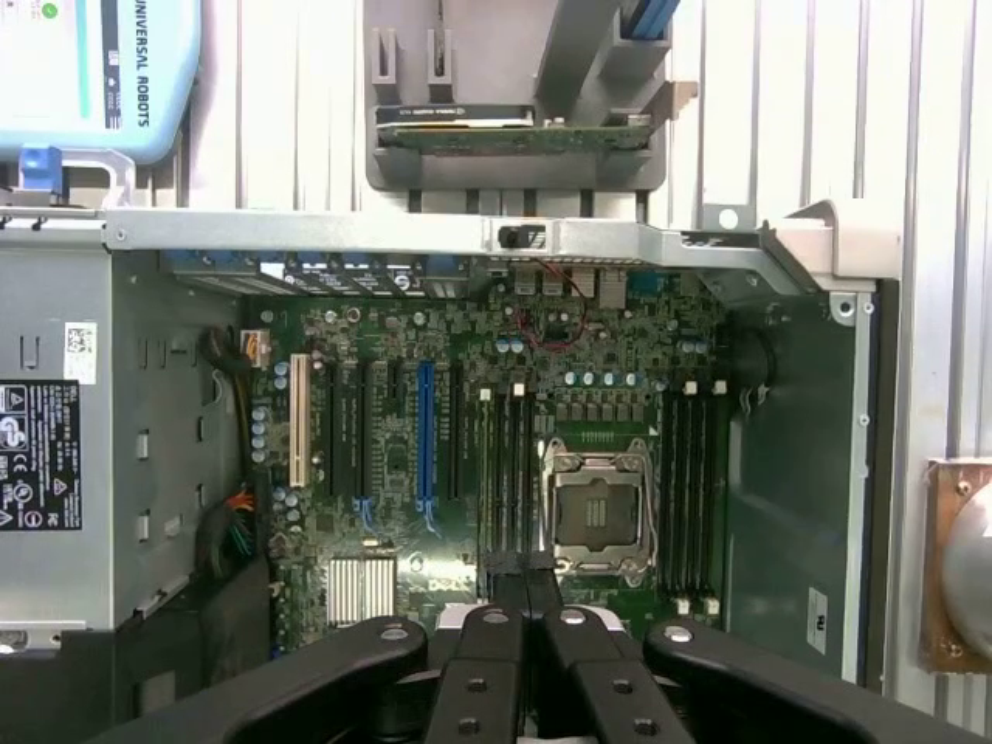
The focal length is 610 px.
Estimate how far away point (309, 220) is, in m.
0.256
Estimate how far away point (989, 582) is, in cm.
41.3
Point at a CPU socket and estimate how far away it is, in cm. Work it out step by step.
Position in the image: (597, 495)
Edge pixels: (596, 573), (598, 452)
Size in the image = √((598 - 596)² + (573 - 452)²) = 121 px
True size ≈ 8.3 cm
Depth = focal length × true size / size in the image = 610 × 8.3 / 121 = 41.8 cm
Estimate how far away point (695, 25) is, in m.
0.431
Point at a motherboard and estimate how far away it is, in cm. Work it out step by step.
Position in the image: (543, 409)
Edge pixels: (254, 464), (725, 442)
Size in the image = √((725 - 254)² + (464 - 442)²) = 472 px
True size ≈ 32.1 cm
Depth = focal length × true size / size in the image = 610 × 32.1 / 472 = 41.5 cm
